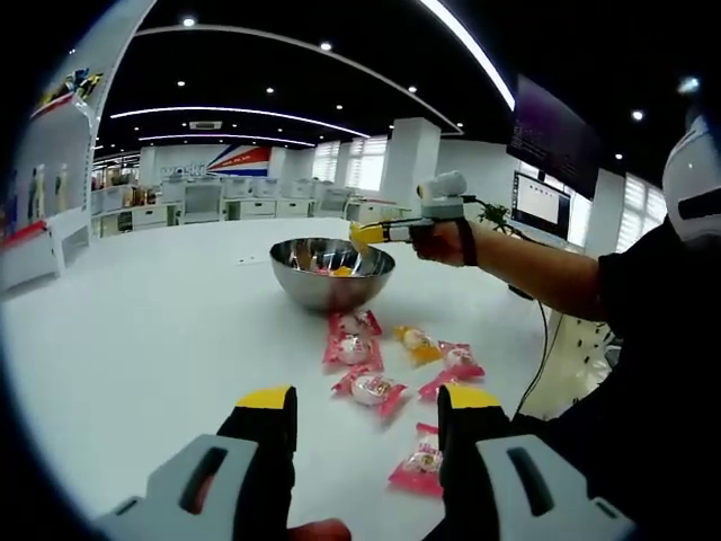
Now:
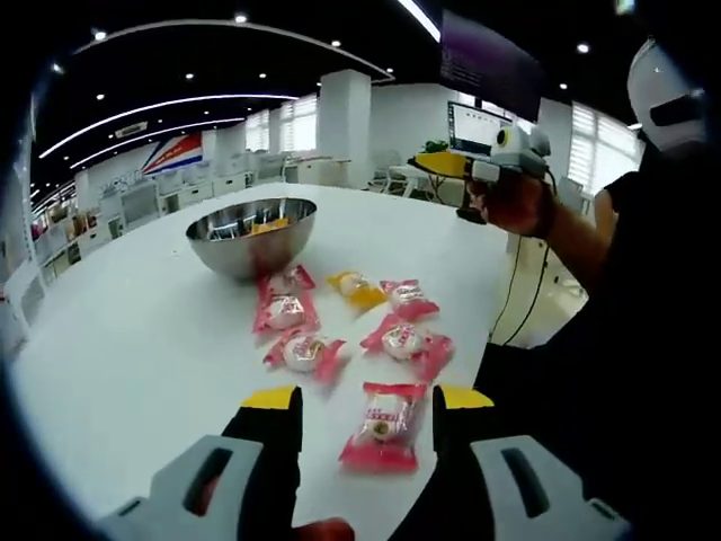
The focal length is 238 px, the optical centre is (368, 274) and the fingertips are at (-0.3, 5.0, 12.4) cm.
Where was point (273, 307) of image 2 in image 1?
[345, 343]
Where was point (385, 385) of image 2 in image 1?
[436, 427]
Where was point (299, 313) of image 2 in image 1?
[367, 354]
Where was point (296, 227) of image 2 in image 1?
[377, 279]
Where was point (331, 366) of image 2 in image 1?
[393, 405]
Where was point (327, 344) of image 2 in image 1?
[392, 386]
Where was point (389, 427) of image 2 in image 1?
[434, 460]
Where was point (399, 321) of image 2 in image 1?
[451, 378]
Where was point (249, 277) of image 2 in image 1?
[320, 310]
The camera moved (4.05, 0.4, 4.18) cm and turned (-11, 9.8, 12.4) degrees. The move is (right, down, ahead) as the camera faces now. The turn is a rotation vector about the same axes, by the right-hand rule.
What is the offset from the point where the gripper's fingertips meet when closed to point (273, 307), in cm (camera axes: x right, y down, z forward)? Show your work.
In image 1: (345, 343)
Lens distortion: too large to triangulate
Depth by eye ≈ 23.7 cm
Right of the camera ≈ -10.1 cm
Down from the camera ≈ 3.4 cm
Offset = (right, down, depth) − fingertips = (-10.1, 3.4, 23.7) − (-0.3, 5.0, 12.4) = (-9.8, -1.6, 11.3) cm
Between the fingers? no
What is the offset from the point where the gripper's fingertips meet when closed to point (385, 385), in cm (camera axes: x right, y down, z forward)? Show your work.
In image 1: (436, 427)
Lens distortion: too large to triangulate
Depth by eye ≈ 17.1 cm
Right of the camera ≈ 1.3 cm
Down from the camera ≈ 8.6 cm
Offset = (right, down, depth) − fingertips = (1.3, 8.6, 17.1) − (-0.3, 5.0, 12.4) = (1.6, 3.6, 4.7) cm
Between the fingers? no
